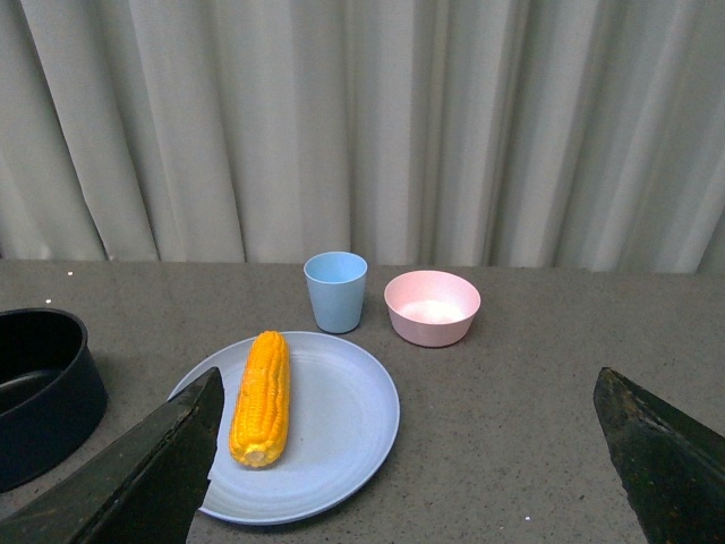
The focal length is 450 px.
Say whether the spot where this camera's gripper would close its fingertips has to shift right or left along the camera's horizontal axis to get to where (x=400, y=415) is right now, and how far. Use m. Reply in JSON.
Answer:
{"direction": "right", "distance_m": 0.029}

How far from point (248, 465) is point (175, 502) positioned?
13.70 inches

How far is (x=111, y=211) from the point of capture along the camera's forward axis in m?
0.678

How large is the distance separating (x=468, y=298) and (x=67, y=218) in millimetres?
621

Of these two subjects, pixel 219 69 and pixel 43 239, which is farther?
pixel 43 239

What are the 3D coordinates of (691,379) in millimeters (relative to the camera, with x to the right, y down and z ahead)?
(365, 113, 498)

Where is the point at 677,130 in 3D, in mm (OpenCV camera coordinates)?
(439, -205, 623)

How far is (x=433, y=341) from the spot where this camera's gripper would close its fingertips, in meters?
0.445

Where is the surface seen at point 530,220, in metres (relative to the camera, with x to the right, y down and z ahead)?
(0.258, -0.088, 0.694)

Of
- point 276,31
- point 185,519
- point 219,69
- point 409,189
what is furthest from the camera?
point 409,189

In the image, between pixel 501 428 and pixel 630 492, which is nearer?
pixel 630 492

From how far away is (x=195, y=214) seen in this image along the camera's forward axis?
682mm

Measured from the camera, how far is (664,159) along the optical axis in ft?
2.108

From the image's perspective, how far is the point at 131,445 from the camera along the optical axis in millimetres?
73

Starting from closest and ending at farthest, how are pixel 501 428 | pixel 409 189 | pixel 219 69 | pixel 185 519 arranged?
1. pixel 185 519
2. pixel 501 428
3. pixel 219 69
4. pixel 409 189

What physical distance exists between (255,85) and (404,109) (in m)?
0.203

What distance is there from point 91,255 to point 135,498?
0.793 m

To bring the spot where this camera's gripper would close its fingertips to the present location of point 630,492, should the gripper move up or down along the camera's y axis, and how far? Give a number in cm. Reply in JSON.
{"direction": "down", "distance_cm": 2.0}

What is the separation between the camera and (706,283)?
0.675 m

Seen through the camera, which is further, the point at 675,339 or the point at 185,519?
the point at 675,339

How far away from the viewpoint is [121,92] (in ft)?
2.019

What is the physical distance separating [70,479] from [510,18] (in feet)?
2.094

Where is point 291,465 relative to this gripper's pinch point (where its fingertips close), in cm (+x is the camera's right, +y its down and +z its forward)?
(-7.1, 14.4, 29.8)

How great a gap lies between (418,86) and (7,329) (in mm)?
559

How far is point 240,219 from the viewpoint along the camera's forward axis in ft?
2.328

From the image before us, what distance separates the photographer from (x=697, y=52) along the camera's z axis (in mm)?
570

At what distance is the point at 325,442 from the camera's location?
41.9cm
